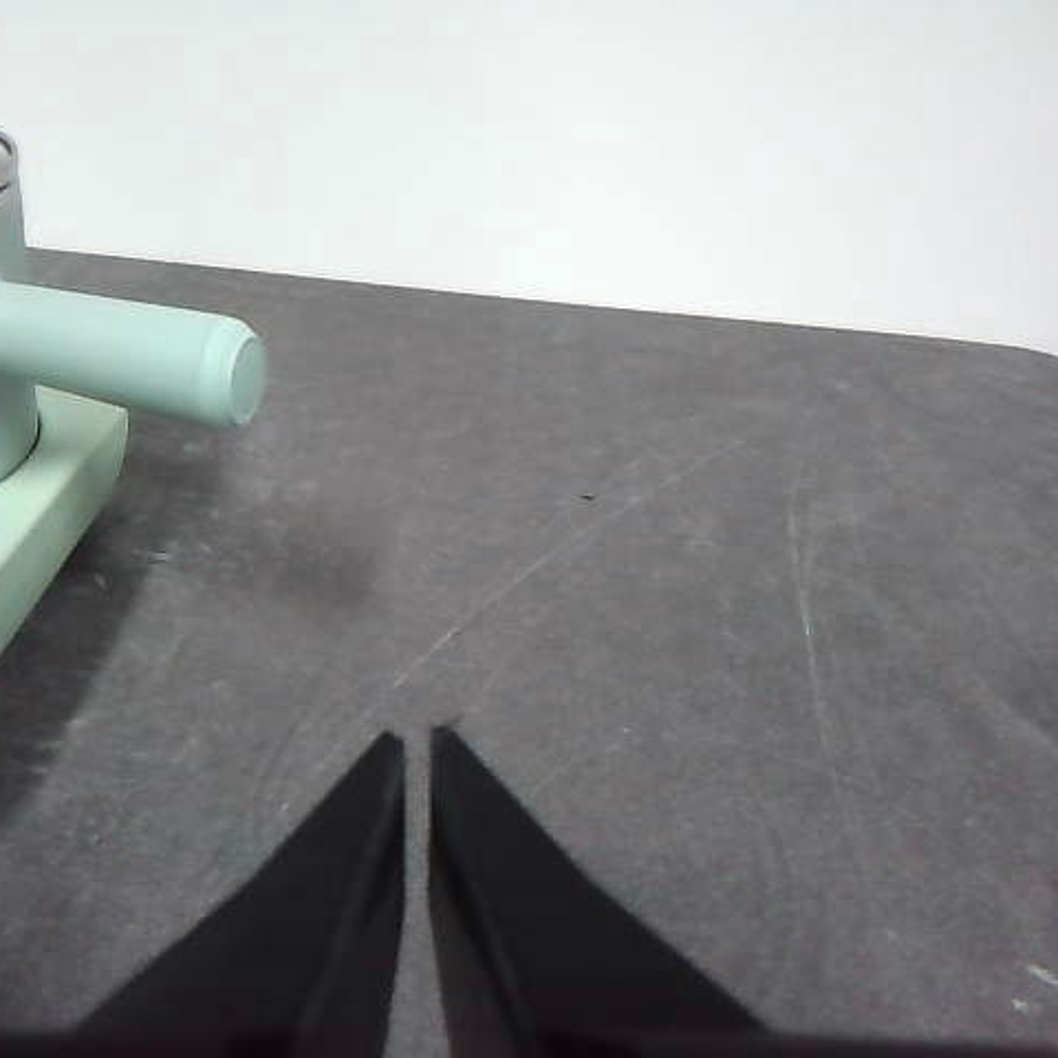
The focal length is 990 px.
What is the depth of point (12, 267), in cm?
29.8
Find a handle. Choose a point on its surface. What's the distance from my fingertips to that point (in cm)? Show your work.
Where the fingertips would meet: at (419, 764), depth ≈ 12.3 cm
Handle: at (170, 362), depth ≈ 26.4 cm
Forward = object depth − fingertip depth = 26.4 − 12.3 = 14.1 cm
Right of the fingertips ≈ -6.5 cm
Down from the fingertips ≈ -7.3 cm
Distance = √(forward² + right² + down²) = √(14.1² + (-6.5)² + (-7.3)²) = 17.2 cm
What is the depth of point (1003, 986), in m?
0.253
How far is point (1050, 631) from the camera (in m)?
0.398
